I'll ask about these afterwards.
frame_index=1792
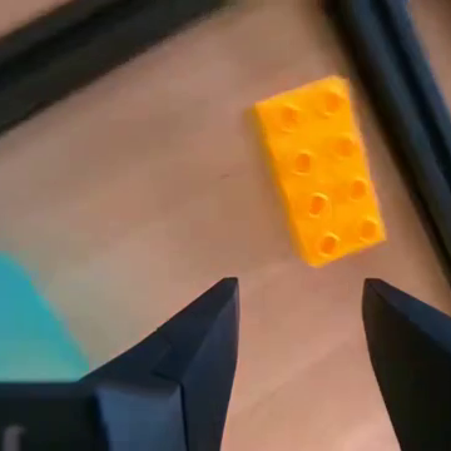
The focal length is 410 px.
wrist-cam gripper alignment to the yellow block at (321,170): Right: 0.008 metres, up: 0.024 metres
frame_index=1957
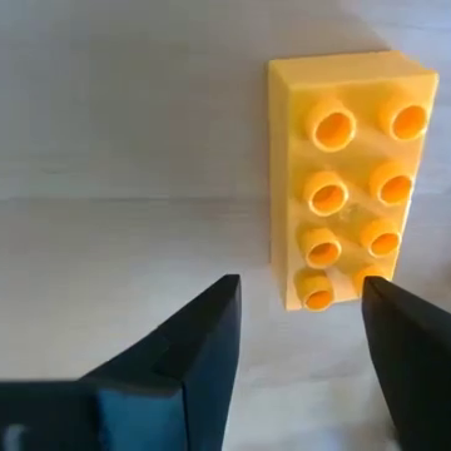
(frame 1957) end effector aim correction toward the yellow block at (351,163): Right: 0.009 metres, up: 0.036 metres
